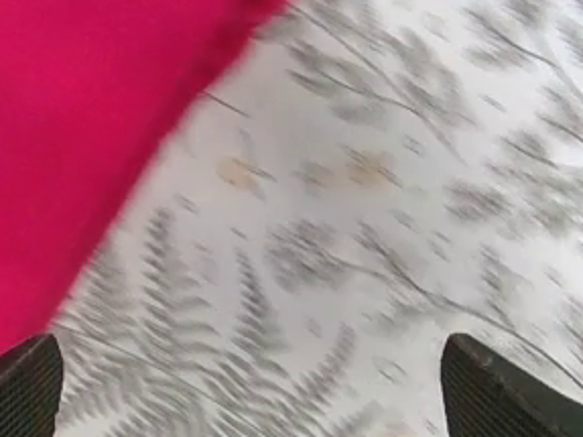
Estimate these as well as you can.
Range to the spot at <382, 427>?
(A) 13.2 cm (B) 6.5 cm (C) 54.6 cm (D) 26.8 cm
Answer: (D)
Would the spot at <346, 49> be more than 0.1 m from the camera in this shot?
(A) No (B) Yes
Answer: (B)
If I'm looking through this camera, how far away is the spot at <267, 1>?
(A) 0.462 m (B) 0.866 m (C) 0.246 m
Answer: (C)
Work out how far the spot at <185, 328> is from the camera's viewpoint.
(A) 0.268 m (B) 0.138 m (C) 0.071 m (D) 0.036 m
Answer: (A)
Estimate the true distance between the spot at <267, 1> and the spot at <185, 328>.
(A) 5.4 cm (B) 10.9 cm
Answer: (B)
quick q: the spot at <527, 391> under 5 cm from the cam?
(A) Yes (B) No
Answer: (B)
